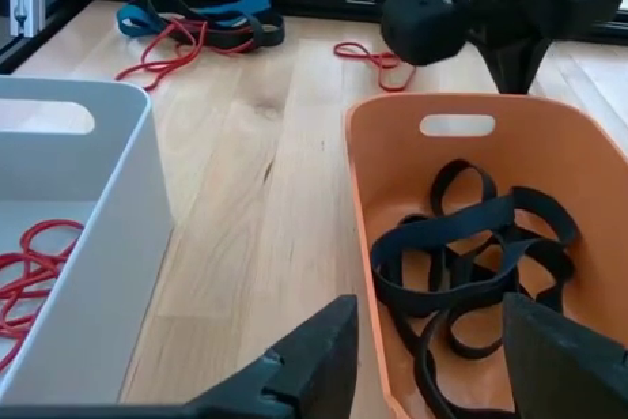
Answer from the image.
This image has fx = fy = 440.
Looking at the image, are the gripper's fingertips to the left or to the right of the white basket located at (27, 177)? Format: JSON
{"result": "right"}

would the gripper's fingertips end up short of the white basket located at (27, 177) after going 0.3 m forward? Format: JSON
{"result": false}

